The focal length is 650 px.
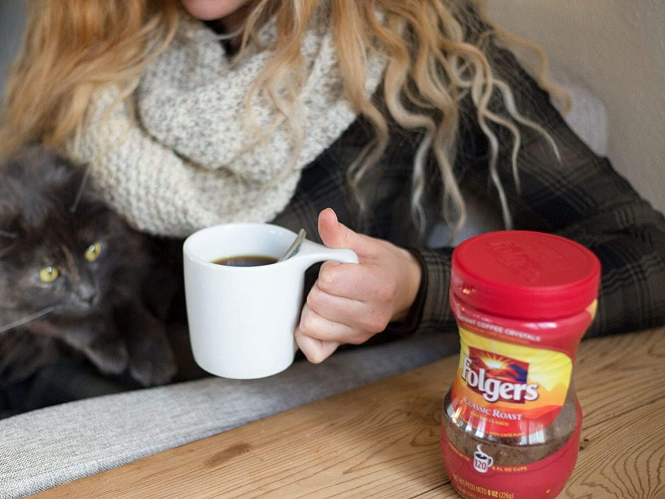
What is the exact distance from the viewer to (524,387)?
1.59 feet

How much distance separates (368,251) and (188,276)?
0.62 ft

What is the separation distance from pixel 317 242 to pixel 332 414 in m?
0.35

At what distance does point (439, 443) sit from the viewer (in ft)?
2.01

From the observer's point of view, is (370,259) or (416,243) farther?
(416,243)

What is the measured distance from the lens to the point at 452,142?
956 mm

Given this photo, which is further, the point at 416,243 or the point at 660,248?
the point at 416,243

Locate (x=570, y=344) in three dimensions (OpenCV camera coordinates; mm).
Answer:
(175, 70, 481)

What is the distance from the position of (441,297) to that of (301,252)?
0.23 meters

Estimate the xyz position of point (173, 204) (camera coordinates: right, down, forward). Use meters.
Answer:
(-0.22, -0.06, 0.88)

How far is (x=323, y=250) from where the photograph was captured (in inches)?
24.3

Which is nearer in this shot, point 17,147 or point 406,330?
point 406,330

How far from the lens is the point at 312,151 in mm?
899

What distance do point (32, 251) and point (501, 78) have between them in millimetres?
695

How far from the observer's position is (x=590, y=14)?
1005 millimetres

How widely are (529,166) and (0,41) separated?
4.20ft

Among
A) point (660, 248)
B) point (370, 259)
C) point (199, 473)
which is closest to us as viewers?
point (199, 473)

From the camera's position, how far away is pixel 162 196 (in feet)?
2.90

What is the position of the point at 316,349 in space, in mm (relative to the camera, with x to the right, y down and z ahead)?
(-17, 103, 669)

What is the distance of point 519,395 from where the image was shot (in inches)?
19.2

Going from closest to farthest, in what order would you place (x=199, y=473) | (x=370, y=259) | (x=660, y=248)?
1. (x=199, y=473)
2. (x=370, y=259)
3. (x=660, y=248)

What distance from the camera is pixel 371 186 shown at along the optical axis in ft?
3.30

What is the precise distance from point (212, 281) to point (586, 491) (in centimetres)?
37
